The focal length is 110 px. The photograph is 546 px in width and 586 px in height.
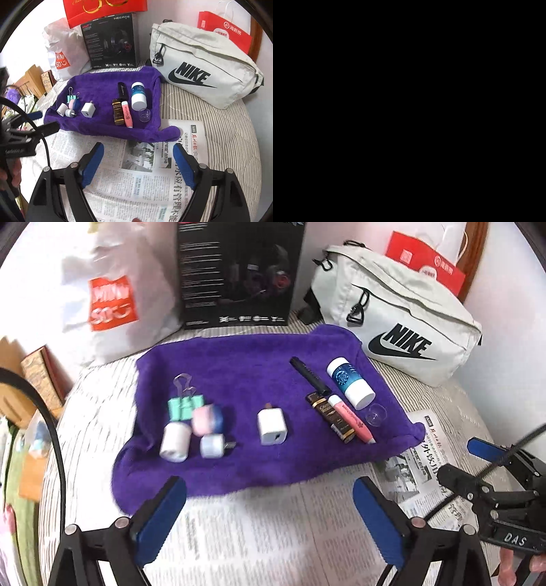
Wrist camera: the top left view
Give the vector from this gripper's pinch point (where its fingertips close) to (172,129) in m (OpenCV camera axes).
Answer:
(0.063, -0.012, 0.064)

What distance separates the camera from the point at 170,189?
5.96 inches

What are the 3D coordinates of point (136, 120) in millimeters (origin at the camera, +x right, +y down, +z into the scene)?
(-6, 11, 243)

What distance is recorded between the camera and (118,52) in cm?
34.9

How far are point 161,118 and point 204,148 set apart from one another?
12.2 centimetres

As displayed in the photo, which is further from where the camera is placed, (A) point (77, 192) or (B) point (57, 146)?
(B) point (57, 146)

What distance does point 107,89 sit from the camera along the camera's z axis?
0.318 m

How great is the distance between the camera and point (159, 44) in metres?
0.251

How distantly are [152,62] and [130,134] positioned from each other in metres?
0.245

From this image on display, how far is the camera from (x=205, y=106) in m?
0.265

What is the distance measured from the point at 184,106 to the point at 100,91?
0.259m

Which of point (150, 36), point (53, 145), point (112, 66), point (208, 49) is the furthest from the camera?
point (112, 66)

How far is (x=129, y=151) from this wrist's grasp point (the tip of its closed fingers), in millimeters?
87

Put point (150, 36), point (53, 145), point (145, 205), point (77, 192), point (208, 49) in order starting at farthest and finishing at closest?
point (150, 36) → point (53, 145) → point (208, 49) → point (145, 205) → point (77, 192)

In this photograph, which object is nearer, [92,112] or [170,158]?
[170,158]

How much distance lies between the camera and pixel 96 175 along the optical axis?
0.175 meters

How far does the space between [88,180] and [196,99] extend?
32.2 centimetres

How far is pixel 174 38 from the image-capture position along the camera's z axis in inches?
8.76

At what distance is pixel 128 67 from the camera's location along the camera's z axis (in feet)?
1.313

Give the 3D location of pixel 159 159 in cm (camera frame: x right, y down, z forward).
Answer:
(4.1, 8.4, 19.1)

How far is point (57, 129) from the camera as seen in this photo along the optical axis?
12.4 centimetres

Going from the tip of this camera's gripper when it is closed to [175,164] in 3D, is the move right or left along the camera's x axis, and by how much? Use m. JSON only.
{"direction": "right", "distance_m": 0.070}

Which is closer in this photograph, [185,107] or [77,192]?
[77,192]

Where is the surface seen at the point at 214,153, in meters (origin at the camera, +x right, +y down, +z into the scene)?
(0.169, 0.084, 0.181)

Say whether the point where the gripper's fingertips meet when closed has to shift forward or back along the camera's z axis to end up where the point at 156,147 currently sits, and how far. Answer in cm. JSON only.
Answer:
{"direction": "forward", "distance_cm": 7.7}

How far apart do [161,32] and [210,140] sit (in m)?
0.320

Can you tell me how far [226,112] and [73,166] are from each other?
1.254 feet
